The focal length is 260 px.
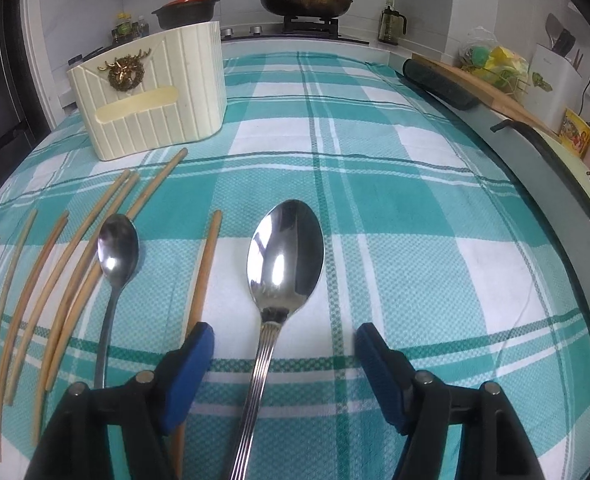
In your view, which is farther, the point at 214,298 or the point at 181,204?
the point at 181,204

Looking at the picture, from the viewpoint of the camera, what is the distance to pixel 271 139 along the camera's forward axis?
235mm

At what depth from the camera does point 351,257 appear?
0.486 feet

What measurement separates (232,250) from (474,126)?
0.375 metres

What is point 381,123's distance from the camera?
27.6 centimetres

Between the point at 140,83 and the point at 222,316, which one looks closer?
the point at 222,316

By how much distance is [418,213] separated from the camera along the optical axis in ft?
0.577

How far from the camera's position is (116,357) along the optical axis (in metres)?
0.100

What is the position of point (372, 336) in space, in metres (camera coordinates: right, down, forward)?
(0.033, 0.040, 0.098)

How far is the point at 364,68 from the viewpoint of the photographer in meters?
0.502

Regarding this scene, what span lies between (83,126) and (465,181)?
1.985 ft

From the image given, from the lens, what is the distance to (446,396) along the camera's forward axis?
0.184 feet

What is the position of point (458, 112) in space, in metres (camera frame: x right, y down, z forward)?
(0.264, -0.210, 0.309)

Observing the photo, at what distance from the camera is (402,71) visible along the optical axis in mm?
470

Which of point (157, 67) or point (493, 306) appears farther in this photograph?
point (157, 67)

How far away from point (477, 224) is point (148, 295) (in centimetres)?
24.6

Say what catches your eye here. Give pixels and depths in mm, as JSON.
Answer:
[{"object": "big spoon", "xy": [283, 256], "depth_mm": 124}]

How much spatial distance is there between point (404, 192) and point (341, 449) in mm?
182
